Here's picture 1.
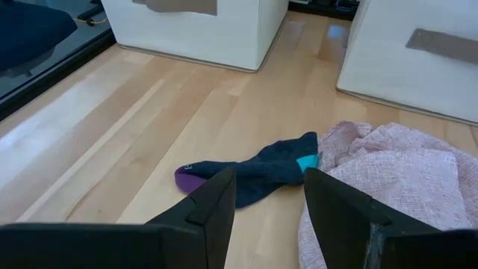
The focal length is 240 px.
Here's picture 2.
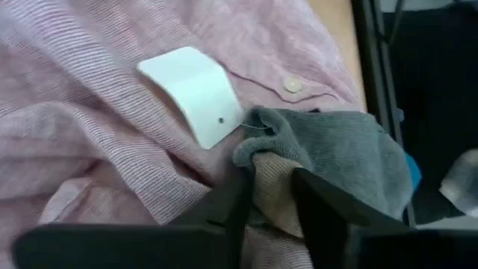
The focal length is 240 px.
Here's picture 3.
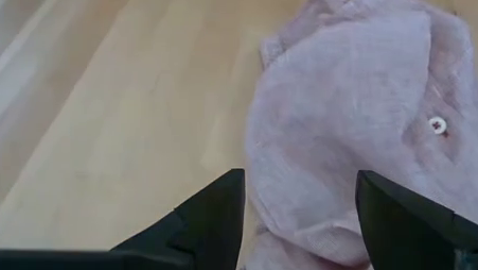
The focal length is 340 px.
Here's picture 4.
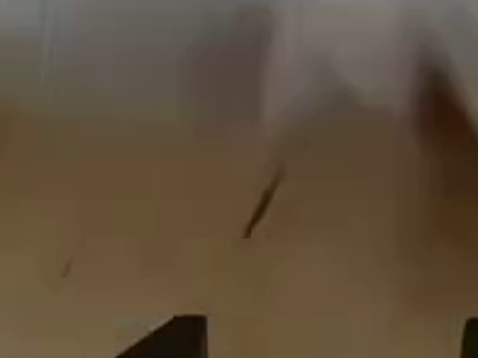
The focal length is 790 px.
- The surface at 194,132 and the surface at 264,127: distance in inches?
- About 0.8 inches
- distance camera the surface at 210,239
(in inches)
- About 7.8 inches
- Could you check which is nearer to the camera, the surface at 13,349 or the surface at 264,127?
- The surface at 13,349
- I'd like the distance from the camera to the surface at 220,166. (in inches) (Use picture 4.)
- About 8.3 inches
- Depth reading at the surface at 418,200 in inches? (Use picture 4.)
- About 8.8 inches
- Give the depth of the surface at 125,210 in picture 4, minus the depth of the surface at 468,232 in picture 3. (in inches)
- 5.3 inches
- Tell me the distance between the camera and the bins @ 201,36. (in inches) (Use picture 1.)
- About 15.6 inches
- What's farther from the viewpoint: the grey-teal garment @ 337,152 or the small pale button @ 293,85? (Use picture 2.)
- The small pale button
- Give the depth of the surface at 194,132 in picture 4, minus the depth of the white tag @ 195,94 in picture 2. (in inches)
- 3.9 inches
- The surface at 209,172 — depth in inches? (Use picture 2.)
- About 4.6 inches
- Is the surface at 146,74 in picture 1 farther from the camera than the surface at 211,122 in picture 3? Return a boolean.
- True
